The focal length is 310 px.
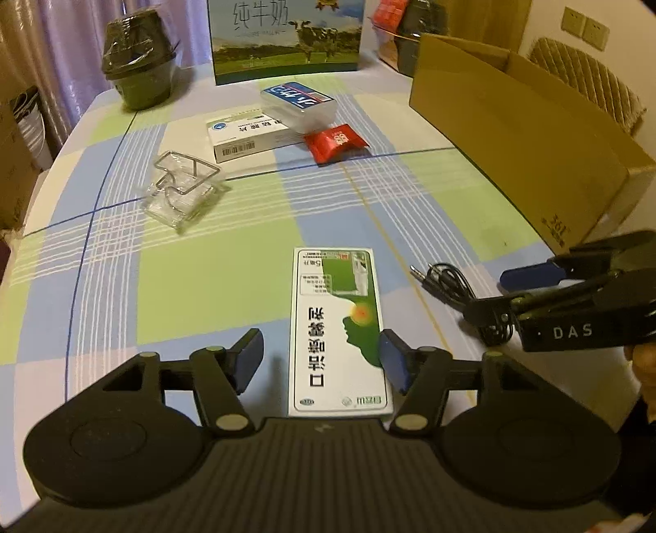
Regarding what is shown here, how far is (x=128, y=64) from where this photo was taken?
319mm

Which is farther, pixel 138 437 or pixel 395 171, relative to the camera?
pixel 395 171

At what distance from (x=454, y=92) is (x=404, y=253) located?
0.25m

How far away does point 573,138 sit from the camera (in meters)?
0.20

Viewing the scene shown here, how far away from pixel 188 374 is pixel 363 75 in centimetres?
58.6

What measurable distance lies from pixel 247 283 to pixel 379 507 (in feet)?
0.68

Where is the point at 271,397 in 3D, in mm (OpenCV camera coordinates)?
(-33, 87, 180)

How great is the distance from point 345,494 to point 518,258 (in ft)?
0.95

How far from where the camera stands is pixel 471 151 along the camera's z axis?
1.127 ft

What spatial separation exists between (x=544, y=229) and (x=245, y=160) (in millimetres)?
341

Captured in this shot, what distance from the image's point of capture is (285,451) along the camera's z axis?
0.05m

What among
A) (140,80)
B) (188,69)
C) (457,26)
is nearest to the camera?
(140,80)

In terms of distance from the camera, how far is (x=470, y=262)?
0.25 meters

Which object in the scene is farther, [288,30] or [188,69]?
[188,69]

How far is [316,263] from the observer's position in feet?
0.67

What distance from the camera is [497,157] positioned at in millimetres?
303

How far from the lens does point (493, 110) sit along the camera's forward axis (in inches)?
11.03

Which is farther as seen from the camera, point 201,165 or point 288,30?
point 288,30

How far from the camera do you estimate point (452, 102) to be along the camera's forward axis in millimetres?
342

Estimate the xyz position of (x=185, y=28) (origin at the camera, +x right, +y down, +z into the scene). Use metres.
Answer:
(-0.617, -1.041, 0.969)

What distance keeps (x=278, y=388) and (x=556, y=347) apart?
166 mm

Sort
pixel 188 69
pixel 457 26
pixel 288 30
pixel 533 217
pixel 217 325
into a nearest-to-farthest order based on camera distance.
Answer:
pixel 217 325
pixel 533 217
pixel 288 30
pixel 188 69
pixel 457 26

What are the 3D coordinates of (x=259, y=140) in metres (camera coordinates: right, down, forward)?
(-0.072, -0.136, 0.322)
